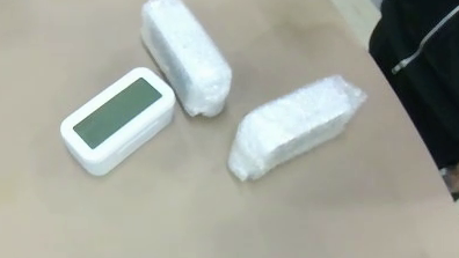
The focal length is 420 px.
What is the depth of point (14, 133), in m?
0.518
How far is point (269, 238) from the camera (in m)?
0.481
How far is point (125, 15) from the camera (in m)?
0.596
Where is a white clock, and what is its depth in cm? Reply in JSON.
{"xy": [116, 118], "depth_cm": 47.7}
